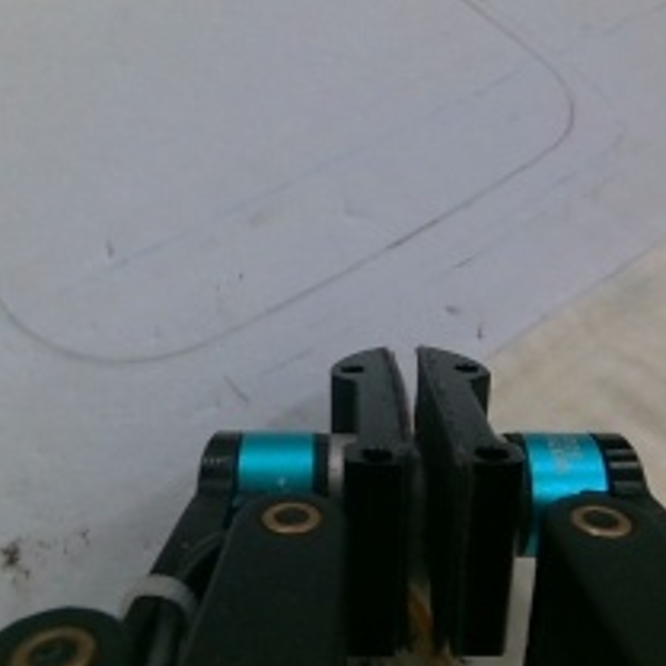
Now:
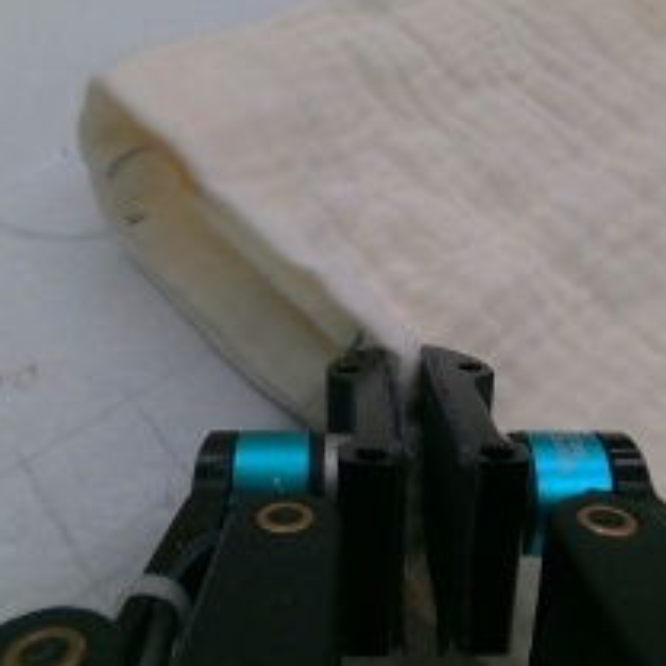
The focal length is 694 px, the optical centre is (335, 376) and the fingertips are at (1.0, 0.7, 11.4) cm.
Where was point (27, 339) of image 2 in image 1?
[76, 493]
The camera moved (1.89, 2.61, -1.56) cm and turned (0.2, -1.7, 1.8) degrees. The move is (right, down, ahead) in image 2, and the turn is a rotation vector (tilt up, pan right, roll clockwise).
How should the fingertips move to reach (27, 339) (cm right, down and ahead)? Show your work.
Same point in image 1: (76, 493)
Lens distortion: small
Without the rotation = (76, 493) rotated by (-0.2, 1.7, -1.8) degrees = (103, 502)
Disparity in y = 502 - 339 = 163 px
Pixels from centre = 502 - 376 = 126 px
Depth = (focal length · move down - pixels from centre · move ahead) / disparity = (694 · 2.61 - 126 · (-1.56)) / 163 = (1811.34 - (-196.56)) / 163 = 2007.9 / 163 = 12.3 cm
Right of the camera = (x - centre x) · depth / focal length = (27 - 335) · 12.3 / 694 = -5.5 cm
Down from the camera = (y - centre y) · depth / focal length = (339 - 376) · 12.3 / 694 = -0.7 cm
From the fingertips = (right, down, depth) - fingertips = (-5.5, -0.7, 12.3) - (1.0, 0.7, 11.4) = (-6.5, -1.4, 0.9) cm
Between the fingers? no
